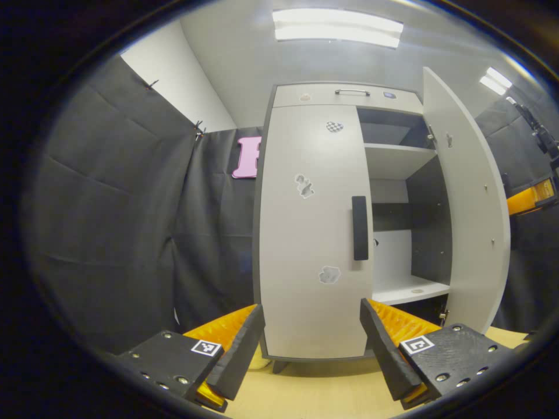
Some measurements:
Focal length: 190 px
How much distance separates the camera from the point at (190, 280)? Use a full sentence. The z-distance from the camera to the point at (190, 280) is 922 millimetres.
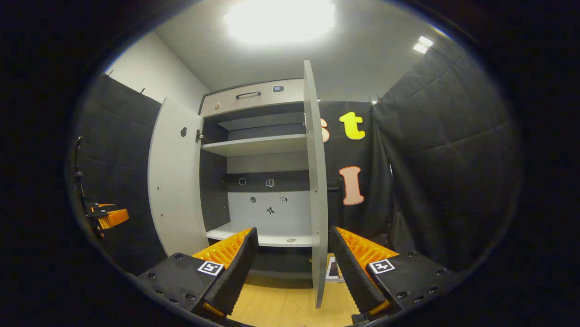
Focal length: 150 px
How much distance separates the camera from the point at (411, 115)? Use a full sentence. The z-distance from the camera to the point at (411, 115) is 632 millimetres.
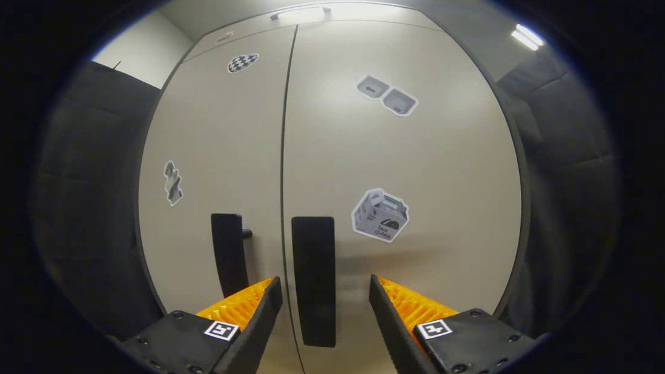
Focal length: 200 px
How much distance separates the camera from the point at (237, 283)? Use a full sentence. The z-distance from the camera to the point at (237, 283) is 125 millimetres.
